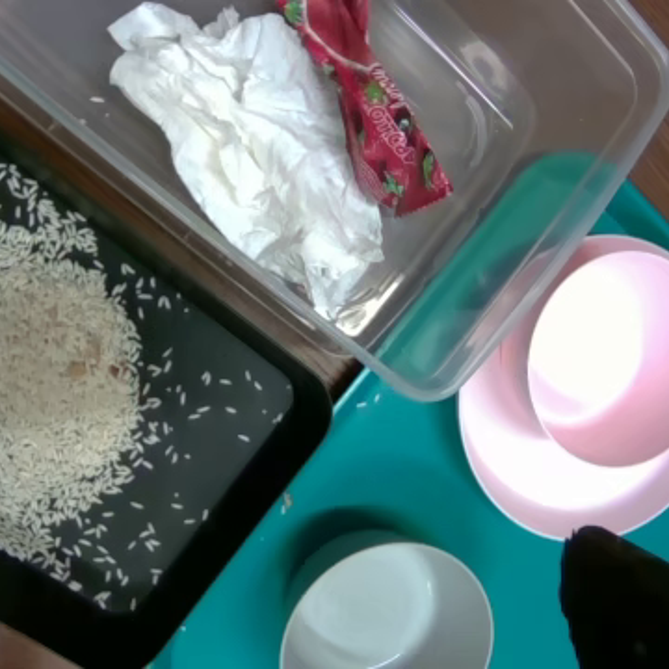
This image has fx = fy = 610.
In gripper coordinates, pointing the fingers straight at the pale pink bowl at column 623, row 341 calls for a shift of 21.8 cm right and 9.7 cm down.
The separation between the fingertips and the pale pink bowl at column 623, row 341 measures 35.9 cm.
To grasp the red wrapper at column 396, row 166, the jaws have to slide right.
